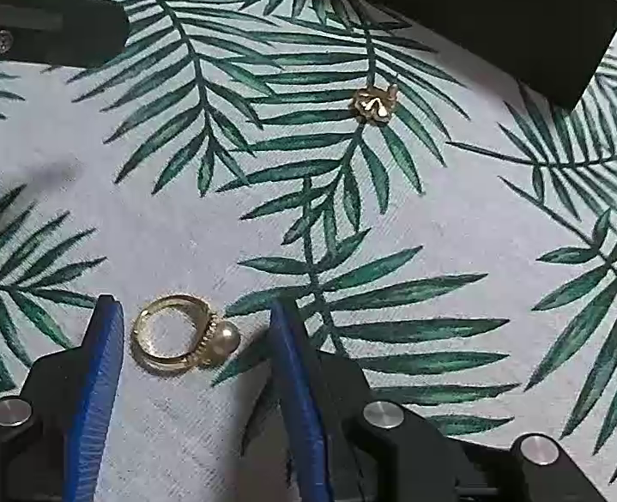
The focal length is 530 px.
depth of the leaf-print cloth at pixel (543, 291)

About 15.4 cm.

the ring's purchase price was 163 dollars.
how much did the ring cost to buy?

the ring cost 163 dollars.

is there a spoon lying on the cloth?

no, there's no spoon

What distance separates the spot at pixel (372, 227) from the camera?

About 15.6 cm.

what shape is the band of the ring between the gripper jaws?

the band is a round loop.

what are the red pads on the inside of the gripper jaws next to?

the pads are actually blue, not red, and they're on either side of a ring.

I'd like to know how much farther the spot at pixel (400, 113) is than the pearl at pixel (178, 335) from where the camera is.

About 5.5 cm.

